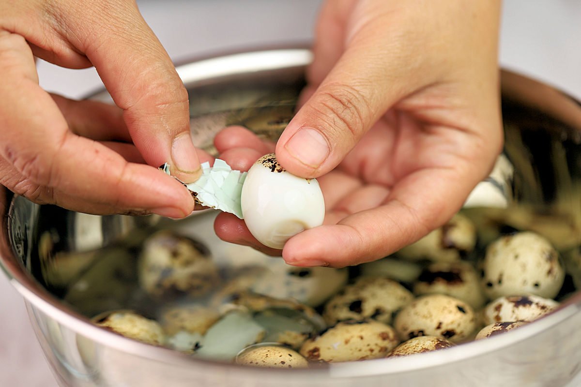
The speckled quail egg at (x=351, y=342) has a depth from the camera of 0.275 m.
